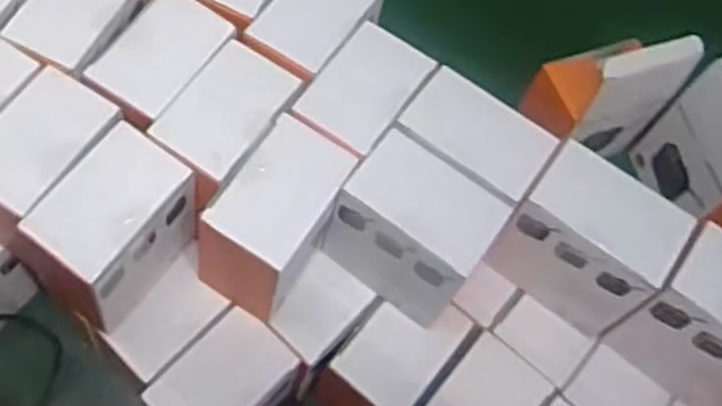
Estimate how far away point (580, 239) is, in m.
0.570
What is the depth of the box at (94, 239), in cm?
58.0
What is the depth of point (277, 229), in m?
0.557
